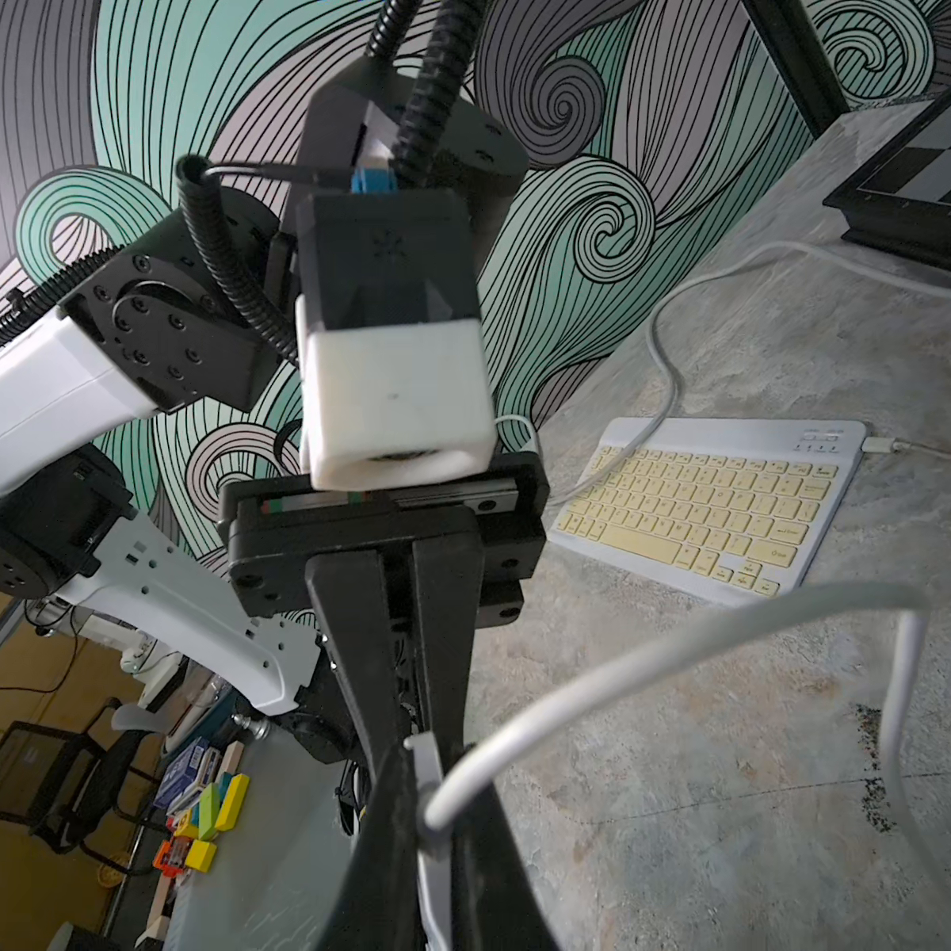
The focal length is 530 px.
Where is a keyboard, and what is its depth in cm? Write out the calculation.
Location: (710, 513)
Endpoints: (670, 585), (731, 419)
Size in the image = √((731 - 670)² + (585 - 419)²) = 177 px
Real size ≈ 14.7 cm
Depth = focal length × real size / size in the image = 530 × 14.7 / 177 = 44.0 cm
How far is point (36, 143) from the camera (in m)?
0.559
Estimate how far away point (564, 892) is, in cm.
34.7
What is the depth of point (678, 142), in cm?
63.4
